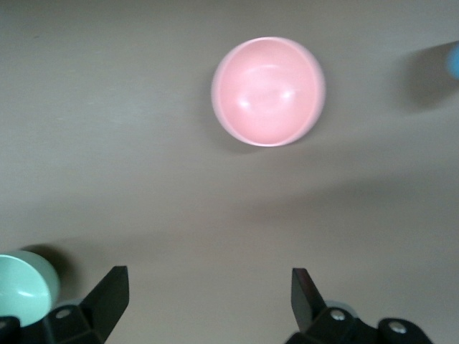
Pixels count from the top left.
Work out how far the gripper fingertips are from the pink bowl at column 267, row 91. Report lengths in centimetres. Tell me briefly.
My estimate: 29.6 cm.
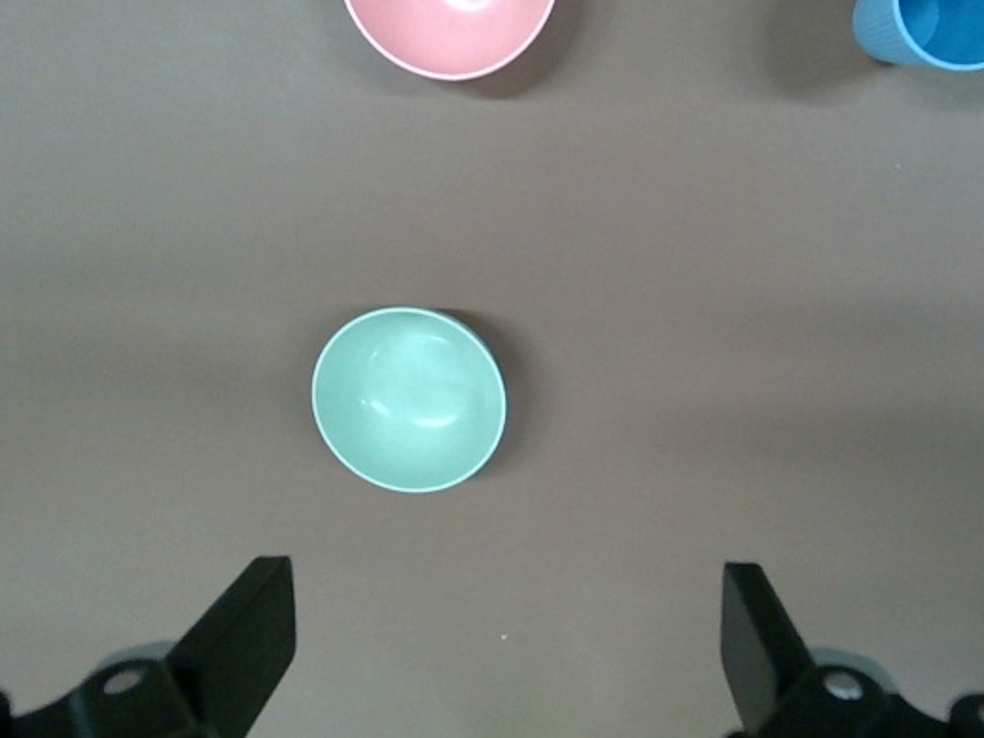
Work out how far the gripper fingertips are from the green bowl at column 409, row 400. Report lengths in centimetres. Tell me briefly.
My estimate: 40.7 cm.
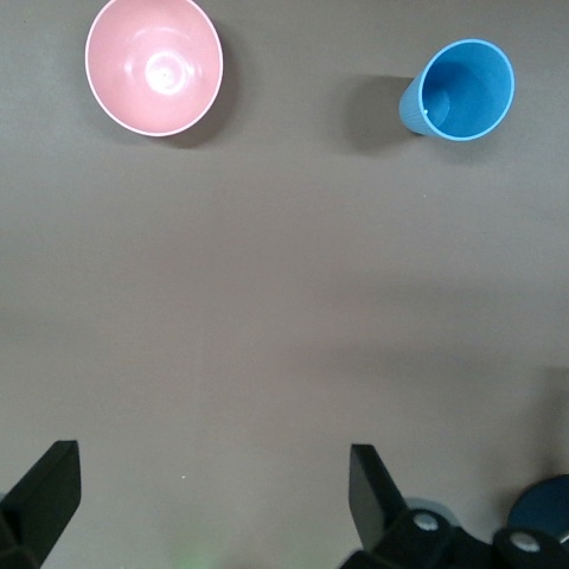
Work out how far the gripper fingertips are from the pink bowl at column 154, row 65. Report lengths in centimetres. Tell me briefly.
My estimate: 44.4 cm.
